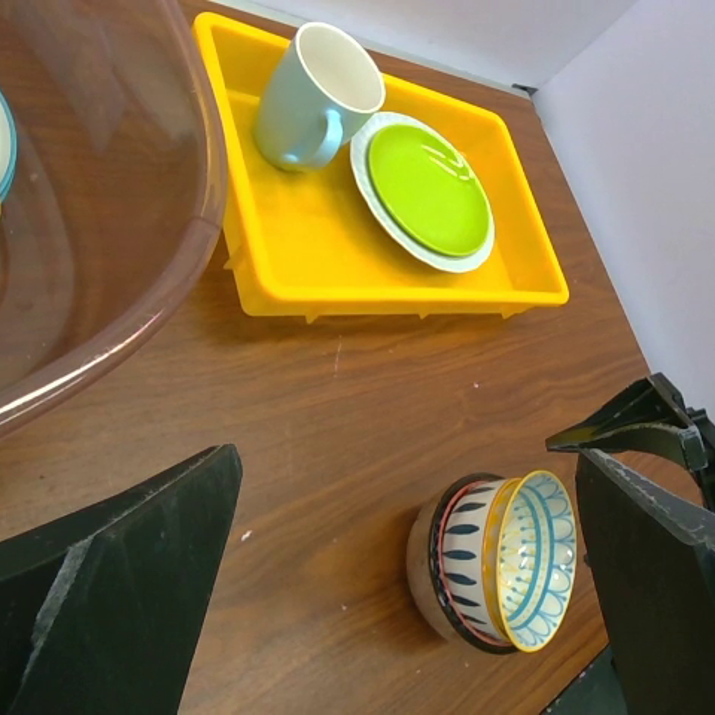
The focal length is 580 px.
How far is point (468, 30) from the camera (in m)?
0.768
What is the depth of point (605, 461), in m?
0.129
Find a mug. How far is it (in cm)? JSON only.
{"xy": [323, 93], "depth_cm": 43.0}
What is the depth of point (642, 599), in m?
0.101
